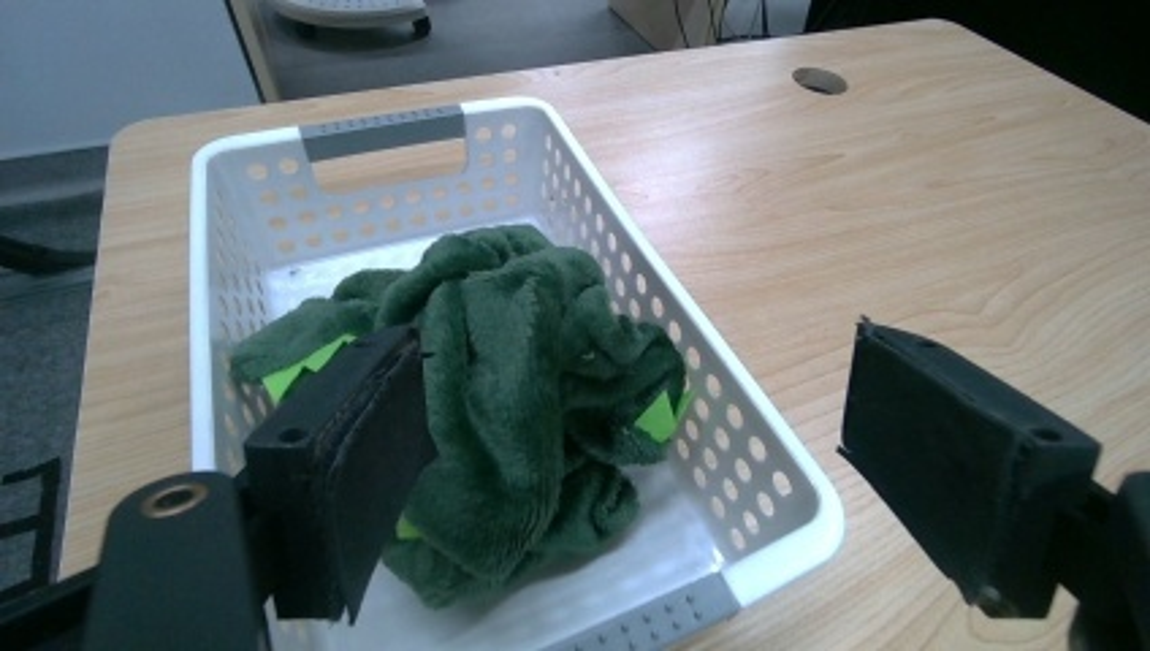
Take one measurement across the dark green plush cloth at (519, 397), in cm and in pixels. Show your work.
True size: about 12.4 cm
Edges: (484, 232), (554, 560)
Apparent size = sqrt((554 - 484)^2 + (560 - 232)^2) = 335 px
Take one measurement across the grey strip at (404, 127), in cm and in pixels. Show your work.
True size: about 7.7 cm
Edges: (304, 145), (462, 118)
Apparent size = sqrt((462 - 304)^2 + (145 - 118)^2) = 160 px
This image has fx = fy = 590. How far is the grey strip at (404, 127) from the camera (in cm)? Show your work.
Depth = focal length * true size / apparent size = 590 * 7.7 / 160 = 28.4 cm
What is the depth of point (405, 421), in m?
0.088
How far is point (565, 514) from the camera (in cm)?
21.3
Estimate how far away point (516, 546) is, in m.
0.162
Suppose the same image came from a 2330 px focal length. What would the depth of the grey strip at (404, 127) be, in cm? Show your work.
Depth = focal length * true size / apparent size = 2330 * 7.7 / 160 = 112.1 cm
